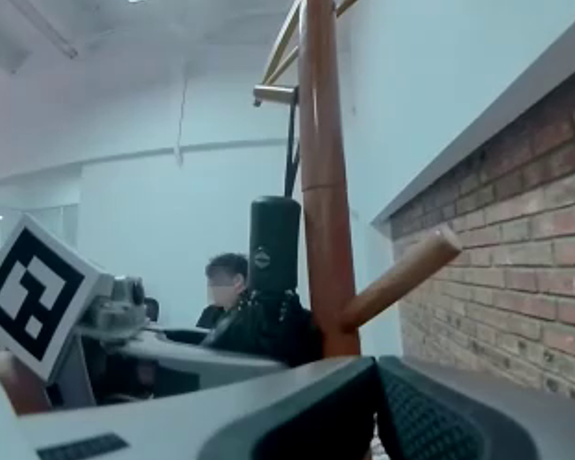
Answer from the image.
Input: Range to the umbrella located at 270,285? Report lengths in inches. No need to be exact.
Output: 7in
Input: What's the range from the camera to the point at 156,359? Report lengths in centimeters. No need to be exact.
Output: 14cm
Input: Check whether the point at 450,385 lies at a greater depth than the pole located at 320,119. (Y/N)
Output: N
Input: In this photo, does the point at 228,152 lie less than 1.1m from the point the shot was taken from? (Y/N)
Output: N
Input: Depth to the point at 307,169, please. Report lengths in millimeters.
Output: 194mm
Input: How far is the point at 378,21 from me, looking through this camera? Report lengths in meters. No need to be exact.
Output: 1.14m
